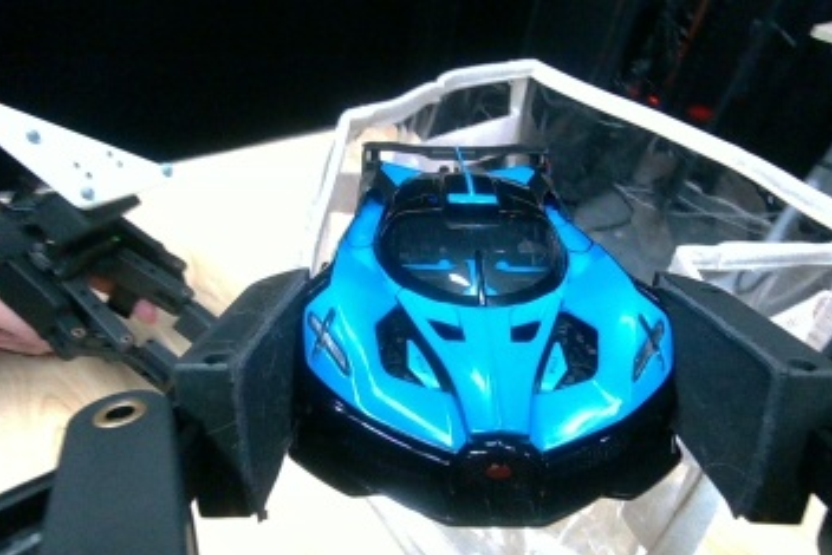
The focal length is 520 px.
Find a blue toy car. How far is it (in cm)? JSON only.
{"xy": [485, 395], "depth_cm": 7.2}
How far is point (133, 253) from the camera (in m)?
0.31
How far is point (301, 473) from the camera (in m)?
0.31
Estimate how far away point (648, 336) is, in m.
0.08
